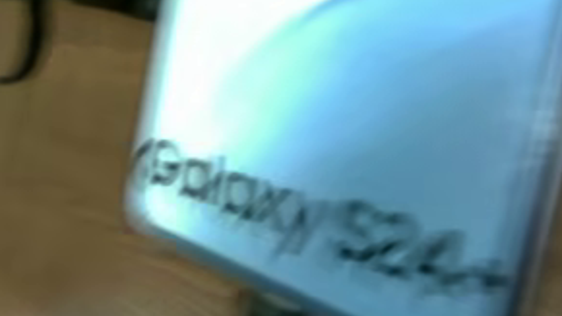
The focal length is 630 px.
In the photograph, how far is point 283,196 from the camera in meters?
0.097

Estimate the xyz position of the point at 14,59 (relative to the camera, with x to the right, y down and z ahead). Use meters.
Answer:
(-0.333, -0.123, 0.757)

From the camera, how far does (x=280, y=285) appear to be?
9.6 centimetres

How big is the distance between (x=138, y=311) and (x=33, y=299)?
0.633 ft

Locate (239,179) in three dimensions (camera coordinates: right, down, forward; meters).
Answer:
(-0.007, 0.003, 0.103)

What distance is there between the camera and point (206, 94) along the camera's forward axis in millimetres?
108

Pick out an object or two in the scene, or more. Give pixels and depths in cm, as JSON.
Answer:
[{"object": "phone", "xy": [394, 92], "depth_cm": 8.6}]

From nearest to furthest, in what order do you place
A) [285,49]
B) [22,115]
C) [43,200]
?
1. [285,49]
2. [43,200]
3. [22,115]

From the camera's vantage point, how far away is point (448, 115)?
82 millimetres

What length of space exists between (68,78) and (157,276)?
12.52 inches

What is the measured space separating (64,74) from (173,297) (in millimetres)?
357

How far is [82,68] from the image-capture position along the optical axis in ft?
2.298

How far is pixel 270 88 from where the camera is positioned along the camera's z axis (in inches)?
3.92

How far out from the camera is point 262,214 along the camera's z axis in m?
0.099

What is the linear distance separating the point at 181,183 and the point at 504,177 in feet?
0.184

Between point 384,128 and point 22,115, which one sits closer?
point 384,128

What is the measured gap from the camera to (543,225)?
77mm

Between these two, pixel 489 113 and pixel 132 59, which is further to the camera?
pixel 132 59
